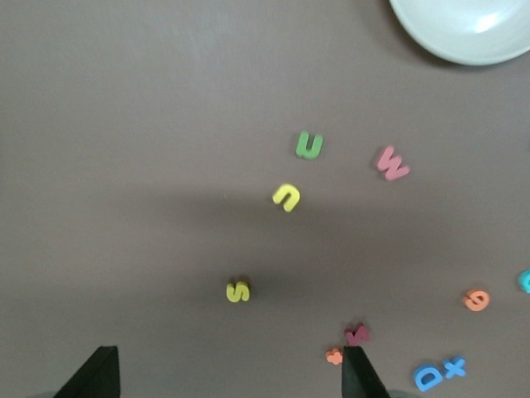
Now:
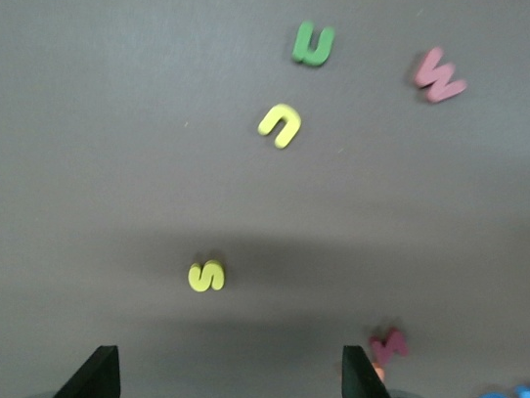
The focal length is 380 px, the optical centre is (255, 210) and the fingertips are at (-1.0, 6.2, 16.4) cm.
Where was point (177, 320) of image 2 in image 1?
[218, 320]
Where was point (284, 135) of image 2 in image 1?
[289, 203]
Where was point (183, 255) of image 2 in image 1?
[222, 279]
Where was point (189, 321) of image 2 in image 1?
[226, 321]
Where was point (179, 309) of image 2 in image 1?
[219, 315]
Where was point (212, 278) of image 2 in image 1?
[241, 293]
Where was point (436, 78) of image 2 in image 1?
[390, 165]
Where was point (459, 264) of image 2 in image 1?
[404, 282]
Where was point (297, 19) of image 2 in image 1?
[297, 127]
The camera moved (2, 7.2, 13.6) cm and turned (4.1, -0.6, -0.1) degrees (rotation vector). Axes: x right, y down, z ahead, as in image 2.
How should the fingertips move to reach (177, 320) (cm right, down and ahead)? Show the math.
Match in image 1: (218, 320)
Lens distortion: small
Without the rotation = (218, 320) rotated by (-4.1, 0.6, 0.1) degrees = (221, 350)
Shift in x = 221 - 177 = 44 px
Pixels from centre = 221 - 255 = -34 px
Depth = (focal length * move right - pixels from centre * move ahead) / shift = (380 * 2 - (-34) * 13.6) / 44 = (760 - (-462.4)) / 44 = 1222.4 / 44 = 27.8 cm
Right of the camera = (x - centre x) * depth / focal length = (177 - 255) * 27.8 / 380 = -5.7 cm
Down from the camera = (y - centre y) * depth / focal length = (320 - 210) * 27.8 / 380 = 8.0 cm
From the fingertips = (right, down, depth) - fingertips = (-5.7, 8.0, 27.8) - (-1.0, 6.2, 16.4) = (-4.7, 1.8, 11.4) cm
If I closed now, would that point be between the fingertips? no
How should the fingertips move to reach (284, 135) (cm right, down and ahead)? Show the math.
Match in image 1: (289, 203)
Lens distortion: small
Without the rotation = (289, 203) rotated by (-4.1, 0.6, 0.1) degrees = (293, 230)
Shift in y = 230 - 135 = 95 px
Pixels from centre = 230 - 210 = 20 px
Depth = (focal length * move down - pixels from centre * move ahead) / shift = (380 * 7.2 - 20 * 13.6) / 95 = (2736 - 272) / 95 = 2464 / 95 = 25.9 cm
Right of the camera = (x - centre x) * depth / focal length = (284 - 255) * 25.9 / 380 = 2.0 cm
Down from the camera = (y - centre y) * depth / focal length = (135 - 210) * 25.9 / 380 = -5.1 cm
From the fingertips = (right, down, depth) - fingertips = (2.0, -5.1, 25.9) - (-1.0, 6.2, 16.4) = (3.0, -11.3, 9.5) cm
If I closed now, would that point be between the fingertips? no
